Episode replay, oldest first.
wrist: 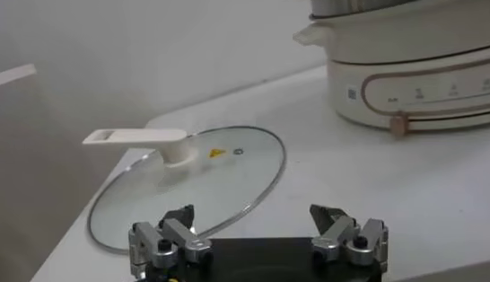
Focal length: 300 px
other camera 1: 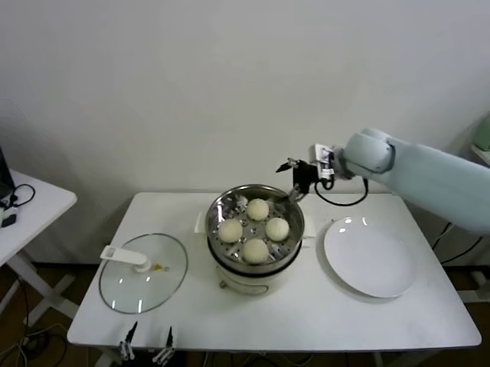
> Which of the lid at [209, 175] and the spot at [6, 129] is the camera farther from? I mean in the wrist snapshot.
spot at [6, 129]
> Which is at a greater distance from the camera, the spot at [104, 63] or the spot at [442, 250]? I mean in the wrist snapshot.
spot at [104, 63]
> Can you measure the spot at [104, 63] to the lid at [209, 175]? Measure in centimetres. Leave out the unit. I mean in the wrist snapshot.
51.7
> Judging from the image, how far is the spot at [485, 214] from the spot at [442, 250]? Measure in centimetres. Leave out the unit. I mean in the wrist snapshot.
5.2
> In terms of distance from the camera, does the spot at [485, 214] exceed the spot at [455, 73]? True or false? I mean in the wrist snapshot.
false
